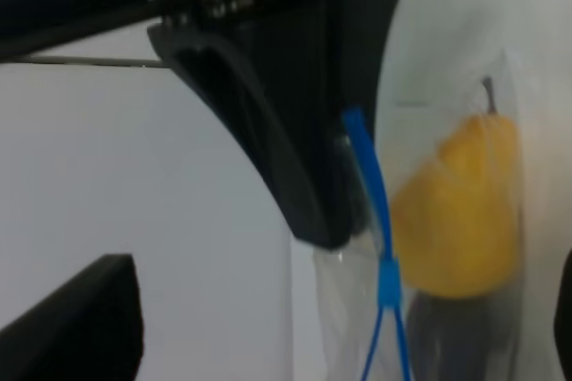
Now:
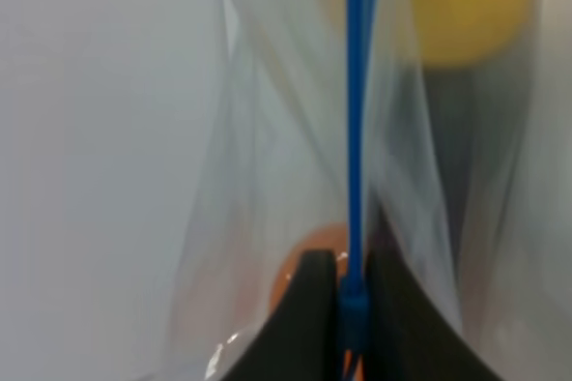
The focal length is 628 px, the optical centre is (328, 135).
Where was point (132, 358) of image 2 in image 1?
out of view
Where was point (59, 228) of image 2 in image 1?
out of view
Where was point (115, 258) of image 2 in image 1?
out of view
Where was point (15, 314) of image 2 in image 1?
out of view
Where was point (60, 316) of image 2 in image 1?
out of view
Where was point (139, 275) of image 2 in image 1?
out of view
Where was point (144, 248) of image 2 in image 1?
out of view
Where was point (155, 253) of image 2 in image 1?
out of view
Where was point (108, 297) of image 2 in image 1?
out of view
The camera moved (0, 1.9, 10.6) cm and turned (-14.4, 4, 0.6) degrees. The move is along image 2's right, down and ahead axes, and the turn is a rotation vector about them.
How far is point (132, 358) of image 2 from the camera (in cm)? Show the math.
Match in image 1: out of view, so can't triangulate
Estimated depth ≈ 40.0 cm
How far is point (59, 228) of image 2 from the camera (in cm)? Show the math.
Match in image 1: out of view, so can't triangulate
Estimated depth ≈ 40.2 cm
